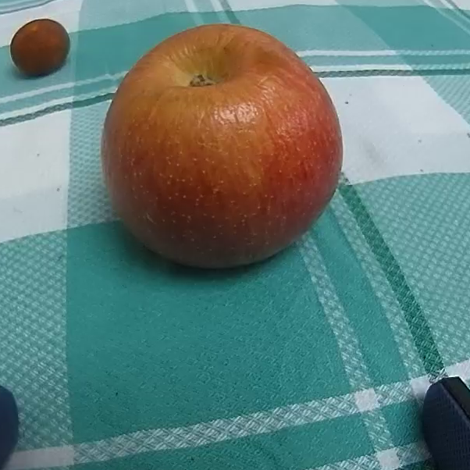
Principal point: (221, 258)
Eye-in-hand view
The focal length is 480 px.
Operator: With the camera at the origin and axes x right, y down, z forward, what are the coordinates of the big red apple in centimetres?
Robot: (0.1, -2.3, 10.3)
